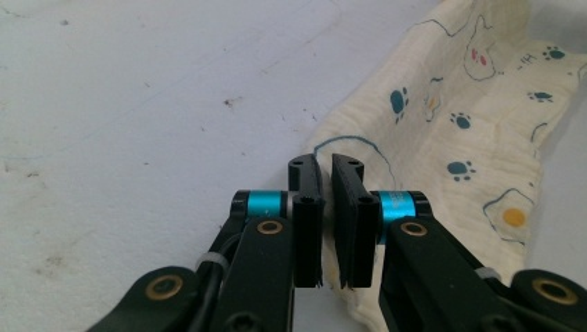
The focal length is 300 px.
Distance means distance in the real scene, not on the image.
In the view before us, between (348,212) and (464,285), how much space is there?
35 mm

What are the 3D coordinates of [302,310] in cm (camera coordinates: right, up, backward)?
(0.5, -6.5, -13.2)

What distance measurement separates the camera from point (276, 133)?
0.191m

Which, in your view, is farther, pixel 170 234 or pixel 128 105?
pixel 128 105

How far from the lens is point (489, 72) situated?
0.781ft

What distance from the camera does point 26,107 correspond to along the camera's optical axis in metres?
0.183

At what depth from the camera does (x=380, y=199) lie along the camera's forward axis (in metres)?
0.085

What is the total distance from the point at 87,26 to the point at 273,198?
9.72 inches

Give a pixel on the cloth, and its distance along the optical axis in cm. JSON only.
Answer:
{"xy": [471, 104], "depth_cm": 21.7}

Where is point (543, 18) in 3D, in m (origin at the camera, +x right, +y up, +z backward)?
(0.253, 0.148, -0.300)

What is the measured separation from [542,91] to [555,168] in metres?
0.064

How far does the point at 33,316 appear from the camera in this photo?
12.1 cm

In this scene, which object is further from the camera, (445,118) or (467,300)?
(445,118)

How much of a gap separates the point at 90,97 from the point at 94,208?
0.084m

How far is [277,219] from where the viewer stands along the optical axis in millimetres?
73

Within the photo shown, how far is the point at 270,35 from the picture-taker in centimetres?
25.4

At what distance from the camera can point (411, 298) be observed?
2.38 inches

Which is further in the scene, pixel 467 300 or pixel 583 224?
pixel 583 224
